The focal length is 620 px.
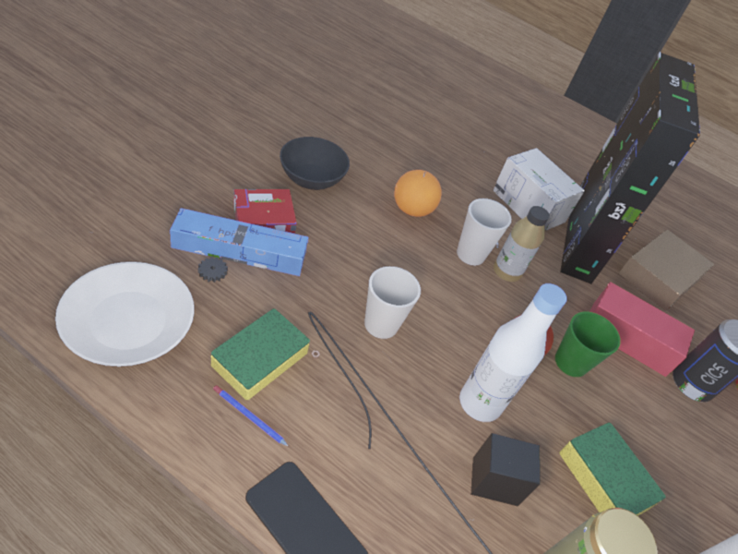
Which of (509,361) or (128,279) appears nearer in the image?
(509,361)

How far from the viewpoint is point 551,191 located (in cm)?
103.8

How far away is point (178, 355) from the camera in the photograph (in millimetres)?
789

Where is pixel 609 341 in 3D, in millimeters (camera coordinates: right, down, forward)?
(337, 90, 871)

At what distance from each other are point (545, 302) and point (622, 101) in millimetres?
2144

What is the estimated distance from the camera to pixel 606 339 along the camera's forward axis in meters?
0.876

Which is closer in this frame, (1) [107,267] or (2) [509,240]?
(1) [107,267]

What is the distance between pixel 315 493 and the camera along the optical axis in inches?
27.56

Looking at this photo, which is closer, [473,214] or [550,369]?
[550,369]

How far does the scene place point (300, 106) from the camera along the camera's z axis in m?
1.184

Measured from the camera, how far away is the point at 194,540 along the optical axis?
1287 mm

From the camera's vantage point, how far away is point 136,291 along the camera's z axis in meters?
0.833

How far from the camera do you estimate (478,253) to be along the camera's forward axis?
97.3 centimetres

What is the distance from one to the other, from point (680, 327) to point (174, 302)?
0.728 m

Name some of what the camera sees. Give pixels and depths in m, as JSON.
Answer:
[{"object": "sponge", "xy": [611, 471], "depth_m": 0.759}, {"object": "can", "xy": [710, 364], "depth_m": 0.855}, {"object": "block", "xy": [645, 330], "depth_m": 0.903}, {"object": "box", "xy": [633, 165], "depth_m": 0.856}]

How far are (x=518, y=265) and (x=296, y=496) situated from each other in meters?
0.489

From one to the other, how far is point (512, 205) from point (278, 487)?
0.654 m

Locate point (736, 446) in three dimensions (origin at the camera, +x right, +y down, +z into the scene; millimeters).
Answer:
(515, 237, 869)
